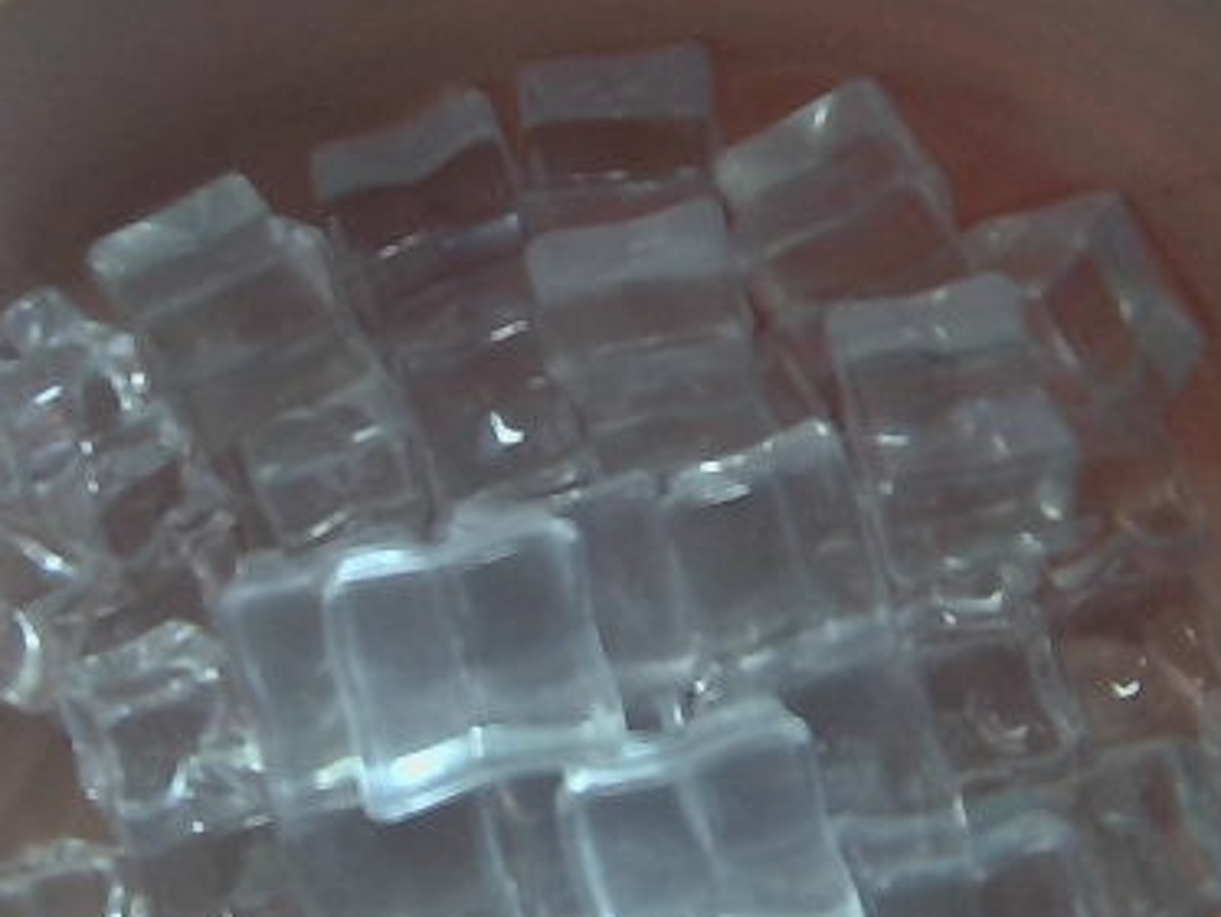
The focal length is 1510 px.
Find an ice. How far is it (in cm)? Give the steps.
Pixel: (708, 876)
Edges: (585, 897), (826, 825)
Apparent size = sqrt((826 - 585)^2 + (897 - 825)^2) = 252 px
Actual size ≈ 2.6 cm
Depth = focal length * actual size / apparent size = 1510 * 2.6 / 252 = 15.6 cm
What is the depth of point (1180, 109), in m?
0.15
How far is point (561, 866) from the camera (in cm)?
16.3
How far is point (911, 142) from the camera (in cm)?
17.4
